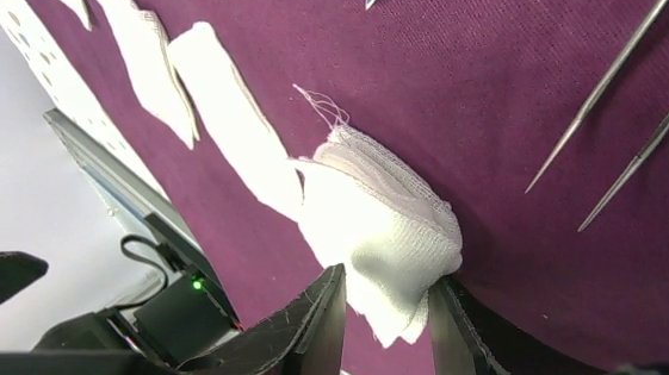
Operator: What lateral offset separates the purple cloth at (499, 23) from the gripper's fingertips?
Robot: Approximately 0.019 metres to the right.
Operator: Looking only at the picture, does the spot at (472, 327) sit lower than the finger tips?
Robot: Yes.
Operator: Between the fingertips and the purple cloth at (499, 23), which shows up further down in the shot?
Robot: The fingertips are further down in the shot.
